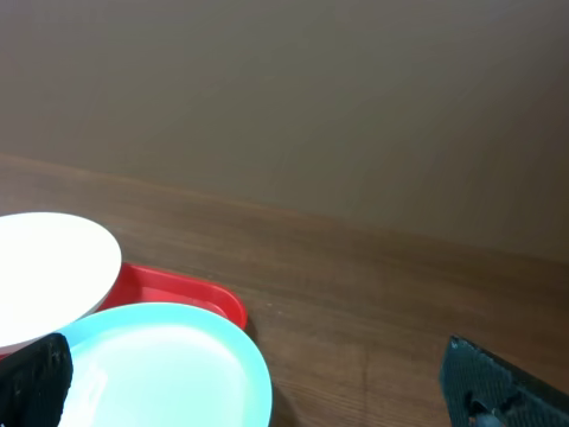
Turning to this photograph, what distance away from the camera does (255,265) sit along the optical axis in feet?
1.511

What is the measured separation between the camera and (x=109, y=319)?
0.999 ft

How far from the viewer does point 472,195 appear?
1.892ft

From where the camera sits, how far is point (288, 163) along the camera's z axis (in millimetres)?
590

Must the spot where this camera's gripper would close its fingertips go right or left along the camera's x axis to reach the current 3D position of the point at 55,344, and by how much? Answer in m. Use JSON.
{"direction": "left", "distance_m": 0.045}

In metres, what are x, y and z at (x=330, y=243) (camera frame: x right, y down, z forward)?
(0.062, 0.042, 0.543)

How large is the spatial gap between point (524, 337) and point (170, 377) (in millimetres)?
367

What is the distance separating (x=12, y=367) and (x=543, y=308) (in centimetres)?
55.5

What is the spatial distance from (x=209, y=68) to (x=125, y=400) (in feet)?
1.451

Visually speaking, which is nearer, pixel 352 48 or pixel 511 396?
pixel 511 396

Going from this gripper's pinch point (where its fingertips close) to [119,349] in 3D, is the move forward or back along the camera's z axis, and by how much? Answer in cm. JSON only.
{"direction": "forward", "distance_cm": 20.4}

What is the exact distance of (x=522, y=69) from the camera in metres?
0.500

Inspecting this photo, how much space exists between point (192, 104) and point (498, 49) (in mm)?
412

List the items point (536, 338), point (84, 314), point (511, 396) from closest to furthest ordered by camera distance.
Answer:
point (511, 396) → point (84, 314) → point (536, 338)

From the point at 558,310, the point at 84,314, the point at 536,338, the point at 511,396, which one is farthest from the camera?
the point at 558,310

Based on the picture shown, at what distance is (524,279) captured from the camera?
0.542m

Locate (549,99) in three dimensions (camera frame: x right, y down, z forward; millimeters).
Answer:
(336, -146, 511)

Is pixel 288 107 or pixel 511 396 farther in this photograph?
pixel 288 107

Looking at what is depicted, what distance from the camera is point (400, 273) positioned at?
0.502 m

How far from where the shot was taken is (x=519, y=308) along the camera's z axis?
0.473m

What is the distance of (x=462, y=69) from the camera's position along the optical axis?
0.508 metres

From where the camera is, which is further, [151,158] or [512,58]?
[151,158]

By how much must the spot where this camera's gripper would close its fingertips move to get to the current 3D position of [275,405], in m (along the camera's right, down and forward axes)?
(0.000, 0.112, 0.200)

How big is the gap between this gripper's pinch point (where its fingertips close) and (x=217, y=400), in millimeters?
211

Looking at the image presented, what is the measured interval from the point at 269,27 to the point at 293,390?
1.451ft

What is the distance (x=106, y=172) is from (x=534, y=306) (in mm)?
648

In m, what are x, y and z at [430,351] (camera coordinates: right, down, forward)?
(0.139, 0.132, 0.378)
